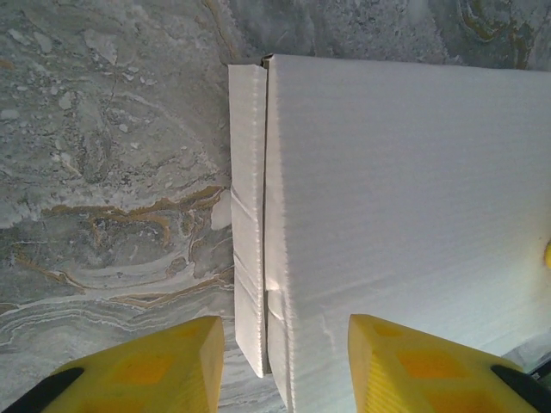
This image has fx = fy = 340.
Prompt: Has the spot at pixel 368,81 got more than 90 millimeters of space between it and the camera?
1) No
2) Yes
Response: 2) Yes

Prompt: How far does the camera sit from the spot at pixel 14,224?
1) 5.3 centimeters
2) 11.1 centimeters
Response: 2) 11.1 centimeters

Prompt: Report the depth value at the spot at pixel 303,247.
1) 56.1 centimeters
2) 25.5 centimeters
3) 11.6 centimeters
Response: 3) 11.6 centimeters

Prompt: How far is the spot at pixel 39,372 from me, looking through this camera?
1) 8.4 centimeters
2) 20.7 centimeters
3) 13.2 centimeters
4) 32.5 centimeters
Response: 3) 13.2 centimeters

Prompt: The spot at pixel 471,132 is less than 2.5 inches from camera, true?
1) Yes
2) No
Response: 2) No

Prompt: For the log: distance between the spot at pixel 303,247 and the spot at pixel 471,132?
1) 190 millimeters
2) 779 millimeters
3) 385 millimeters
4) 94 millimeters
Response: 4) 94 millimeters

